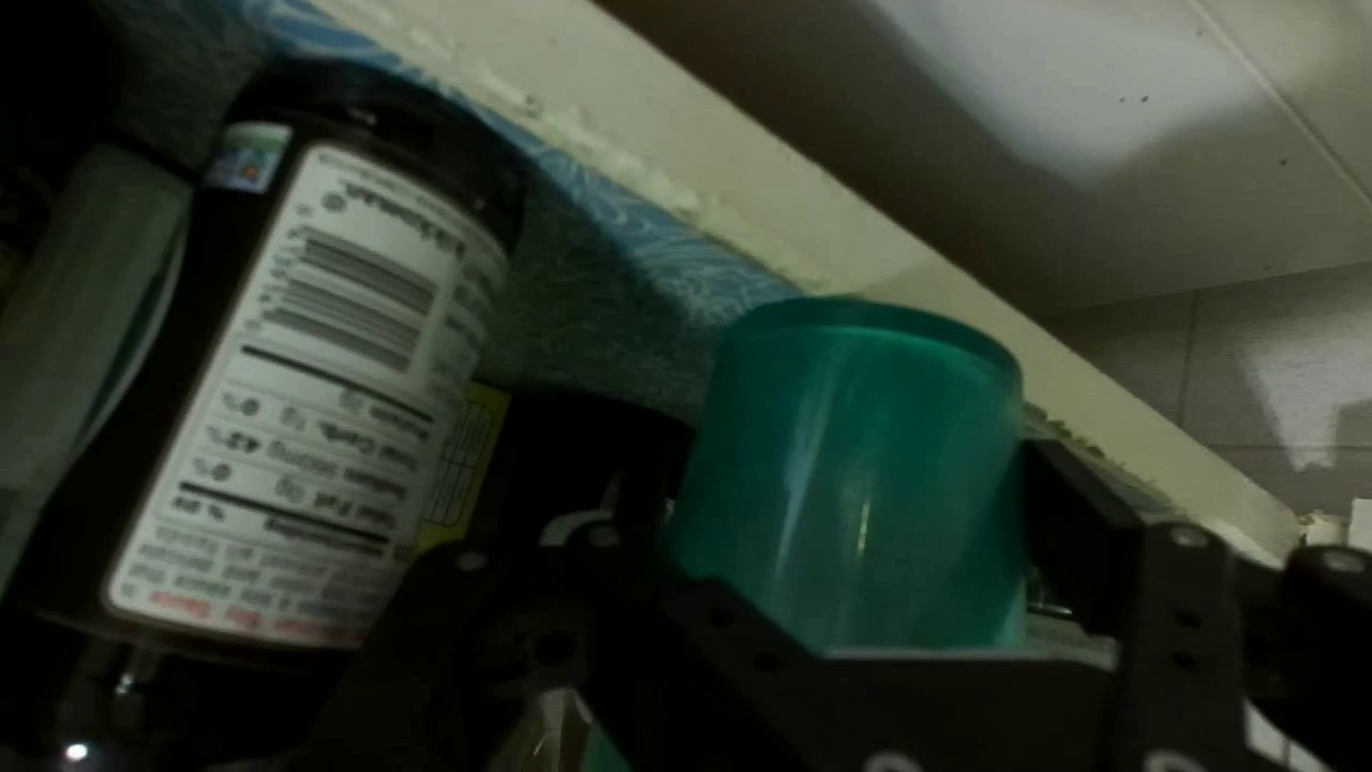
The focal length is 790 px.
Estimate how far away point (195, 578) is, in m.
0.090
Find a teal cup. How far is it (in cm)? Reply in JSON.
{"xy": [858, 460], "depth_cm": 13.9}
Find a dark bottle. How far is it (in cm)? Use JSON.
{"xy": [311, 365], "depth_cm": 9.8}
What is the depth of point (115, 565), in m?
0.088
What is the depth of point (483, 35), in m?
0.109
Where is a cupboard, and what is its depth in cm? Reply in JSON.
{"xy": [741, 150], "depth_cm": 13.3}
